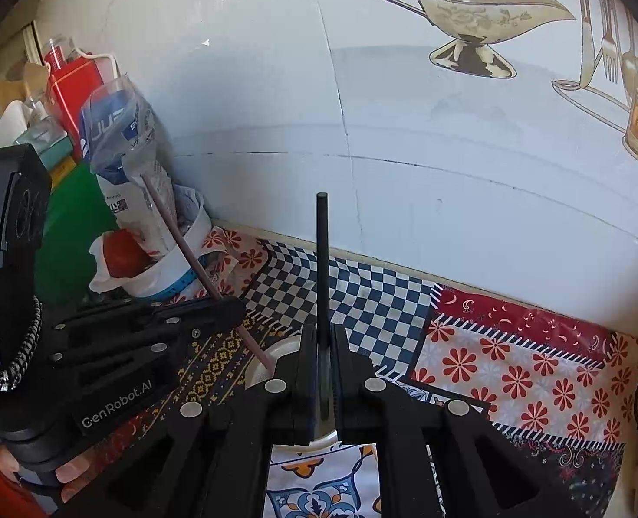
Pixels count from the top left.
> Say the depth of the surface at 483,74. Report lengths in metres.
The depth is 0.112 m.
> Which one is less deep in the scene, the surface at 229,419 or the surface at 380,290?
The nearer one is the surface at 229,419.
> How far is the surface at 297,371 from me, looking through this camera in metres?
It's roughly 0.089 m from the lens.
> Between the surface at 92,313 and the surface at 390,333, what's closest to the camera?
Closer: the surface at 92,313
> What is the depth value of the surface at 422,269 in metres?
It's about 0.272 m away.
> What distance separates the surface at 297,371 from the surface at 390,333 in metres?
I get 0.217 m.
